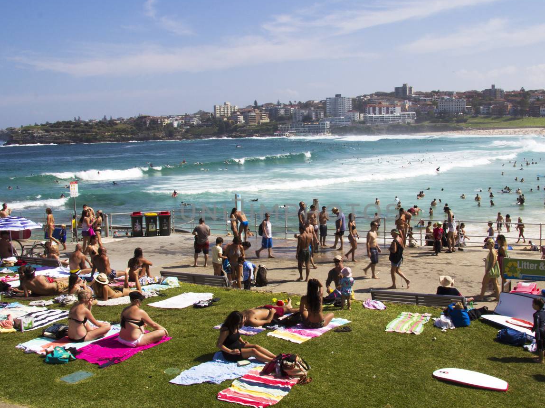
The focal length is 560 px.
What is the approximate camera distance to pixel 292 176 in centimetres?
5693

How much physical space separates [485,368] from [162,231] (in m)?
14.8

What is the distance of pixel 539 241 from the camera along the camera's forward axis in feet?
62.2

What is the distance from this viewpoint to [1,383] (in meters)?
7.17

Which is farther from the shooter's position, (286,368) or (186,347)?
(186,347)

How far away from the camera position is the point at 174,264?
15.6 meters

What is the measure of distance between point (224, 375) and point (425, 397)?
248cm

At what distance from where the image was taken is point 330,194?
41.8 m

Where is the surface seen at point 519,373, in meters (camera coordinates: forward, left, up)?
(7.22, -3.24, -2.22)

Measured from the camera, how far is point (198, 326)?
917cm

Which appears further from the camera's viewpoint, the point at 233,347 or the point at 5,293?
the point at 5,293

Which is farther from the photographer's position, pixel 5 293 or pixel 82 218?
pixel 82 218

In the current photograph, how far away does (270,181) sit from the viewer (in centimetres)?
5180

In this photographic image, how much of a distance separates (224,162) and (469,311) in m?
69.1

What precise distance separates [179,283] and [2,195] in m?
43.0

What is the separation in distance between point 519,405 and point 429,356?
155cm

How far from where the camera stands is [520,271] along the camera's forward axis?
10920 millimetres

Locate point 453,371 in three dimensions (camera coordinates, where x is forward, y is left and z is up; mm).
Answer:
(7136, -2341, -2165)

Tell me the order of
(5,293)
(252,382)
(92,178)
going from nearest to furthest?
1. (252,382)
2. (5,293)
3. (92,178)

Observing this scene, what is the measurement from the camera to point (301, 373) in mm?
6916

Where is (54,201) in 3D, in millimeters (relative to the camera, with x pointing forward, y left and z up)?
(43471, 16722, 195)

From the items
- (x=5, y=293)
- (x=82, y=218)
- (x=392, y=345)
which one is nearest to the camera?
(x=392, y=345)

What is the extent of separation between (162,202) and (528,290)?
3333cm
